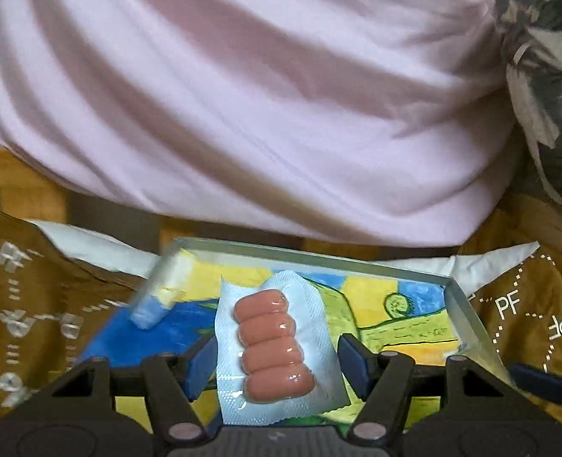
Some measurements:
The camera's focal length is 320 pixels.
What's the distance to the spot at (230,417) from the camera position (cm)? Answer in JSON.
Answer: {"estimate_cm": 13.2}
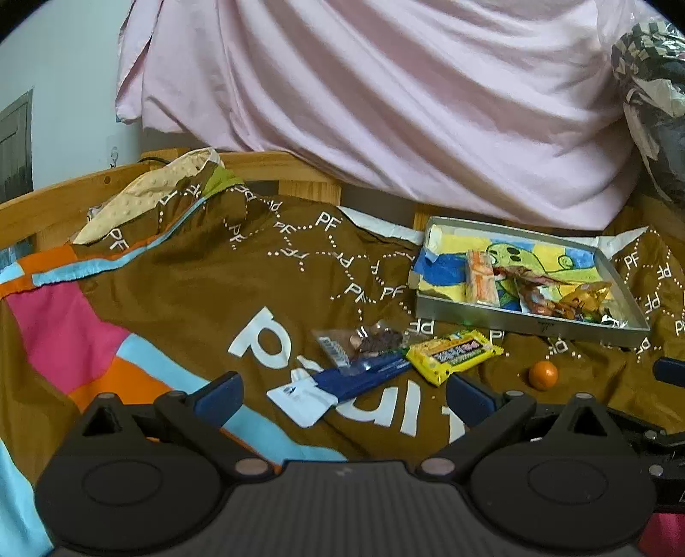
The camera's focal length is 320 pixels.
What's the distance to the spot at (343,287) from the camera position (cm)? Answer in JSON.
Answer: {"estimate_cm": 39.1}
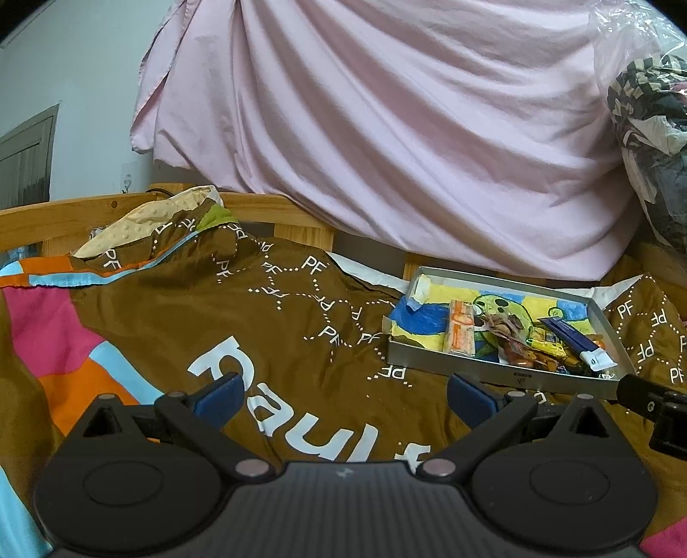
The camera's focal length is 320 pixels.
What's the distance to the spot at (435,117) from the camera position (cm)? Answer in JSON.
Answer: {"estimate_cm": 49.7}
